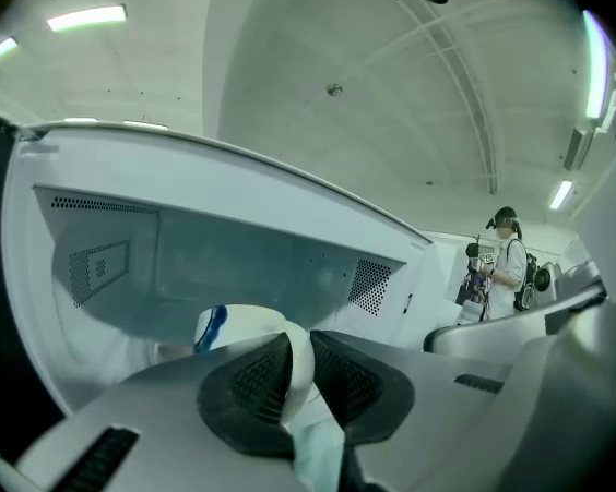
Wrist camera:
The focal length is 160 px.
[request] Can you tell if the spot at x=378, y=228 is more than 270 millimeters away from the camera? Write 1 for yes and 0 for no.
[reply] 0
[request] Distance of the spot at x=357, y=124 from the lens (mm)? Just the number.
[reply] 2557
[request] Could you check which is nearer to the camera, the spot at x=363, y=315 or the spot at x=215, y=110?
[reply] spot at x=363, y=315
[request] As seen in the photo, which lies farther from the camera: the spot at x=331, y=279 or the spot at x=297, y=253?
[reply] spot at x=297, y=253
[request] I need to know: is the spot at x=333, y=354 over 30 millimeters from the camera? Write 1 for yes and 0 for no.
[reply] 1
